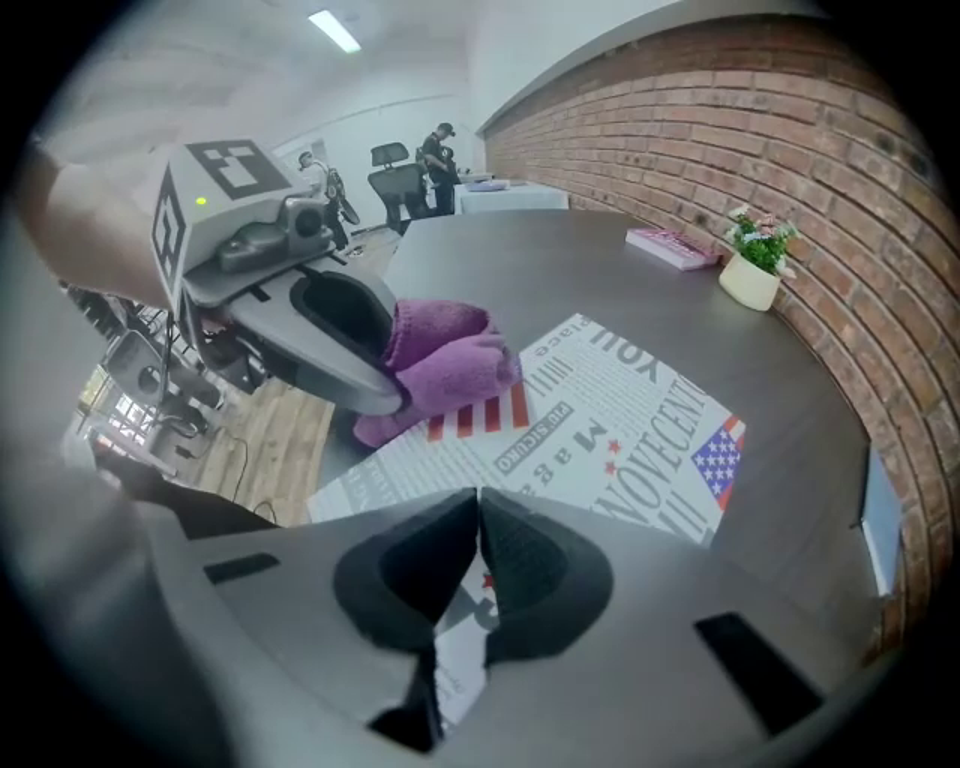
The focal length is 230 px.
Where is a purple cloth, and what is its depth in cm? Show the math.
Location: (447, 353)
Endpoints: (397, 305), (443, 413)
Apparent size = √((443 − 397)² + (413 − 305)²) = 117 px
Real size ≈ 5.7 cm
Depth = focal length × real size ÷ apparent size = 230 × 5.7 ÷ 117 = 11.2 cm
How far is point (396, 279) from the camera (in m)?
0.35
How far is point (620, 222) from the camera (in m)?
0.56
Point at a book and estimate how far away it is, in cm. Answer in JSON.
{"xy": [665, 243], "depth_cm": 36.3}
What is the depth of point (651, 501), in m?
0.09
